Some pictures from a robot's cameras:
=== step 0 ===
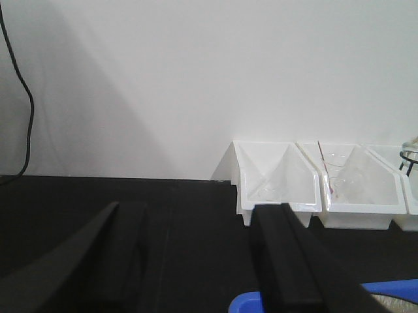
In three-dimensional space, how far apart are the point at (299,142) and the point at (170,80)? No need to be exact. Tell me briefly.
They're about 36 cm apart.

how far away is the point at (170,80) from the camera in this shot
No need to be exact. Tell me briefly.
The camera is 77 cm from the point at (170,80).

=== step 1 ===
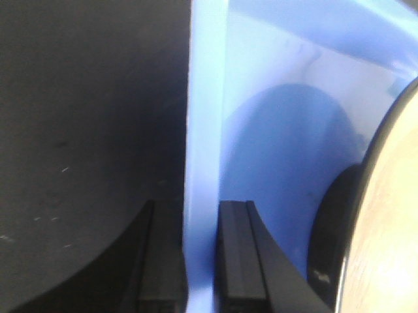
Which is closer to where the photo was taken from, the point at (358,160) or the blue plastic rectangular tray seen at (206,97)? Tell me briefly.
The closer one is the blue plastic rectangular tray seen at (206,97).

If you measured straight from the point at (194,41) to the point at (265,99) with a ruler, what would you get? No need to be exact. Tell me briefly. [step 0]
Roughly 22 cm in a straight line.

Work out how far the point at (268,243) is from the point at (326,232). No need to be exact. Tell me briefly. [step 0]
I'd say 63 cm.

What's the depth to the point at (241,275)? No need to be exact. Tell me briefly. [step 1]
Its depth is about 8 cm.

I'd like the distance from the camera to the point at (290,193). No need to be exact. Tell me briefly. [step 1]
Maybe 19 cm.

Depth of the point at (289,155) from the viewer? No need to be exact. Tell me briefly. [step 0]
80 cm or so.

